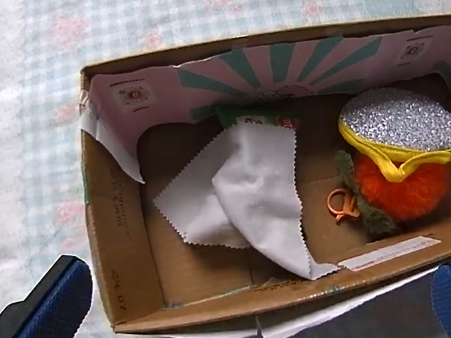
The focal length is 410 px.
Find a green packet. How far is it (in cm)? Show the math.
Position in the image: (228, 115)
Edge pixels: (217, 117), (297, 117)
Apparent size = 297 - 217 = 80 px
Actual size: about 6.4 cm
Distance from the camera = focal length * actual size / apparent size = 410 * 6.4 / 80 = 32.8 cm
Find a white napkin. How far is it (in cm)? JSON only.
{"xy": [236, 195], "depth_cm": 27.9}
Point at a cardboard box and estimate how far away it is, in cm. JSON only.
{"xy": [206, 281], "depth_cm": 30.3}
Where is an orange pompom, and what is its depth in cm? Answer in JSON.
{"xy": [411, 198], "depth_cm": 28.0}
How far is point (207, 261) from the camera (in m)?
0.309
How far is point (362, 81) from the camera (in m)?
0.337
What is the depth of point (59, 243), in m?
0.311
